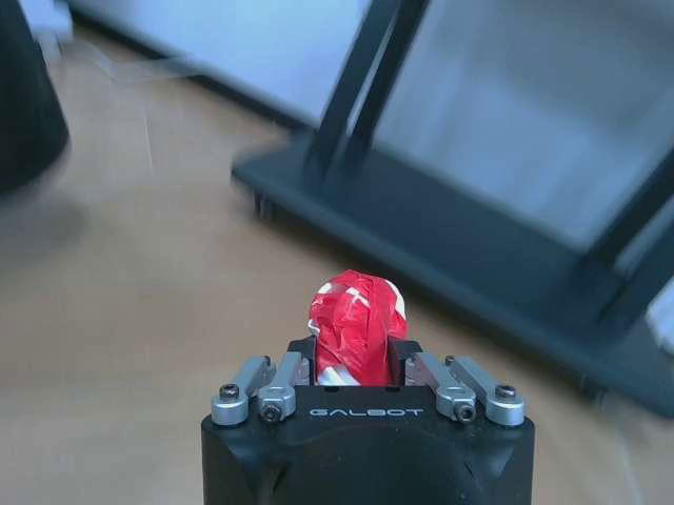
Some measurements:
Q1. Estimate the camera's range to the surface at [577, 211].
A1. 34.3 inches.

Q2. i need the depth for the surface at [301, 242]
A2. 25.9 inches, roughly.

Q3. What's the range from the camera to the surface at [622, 429]?
A3. 22.5 inches or so.

Q4. What depth would a depth sensor at the camera report for the surface at [164, 323]?
A4. The surface at [164, 323] sits about 17.4 inches away.

Q5. For this photo, is the surface at [113, 488] or the surface at [605, 83] closer to the camera?
A5. The surface at [113, 488] is closer to the camera.

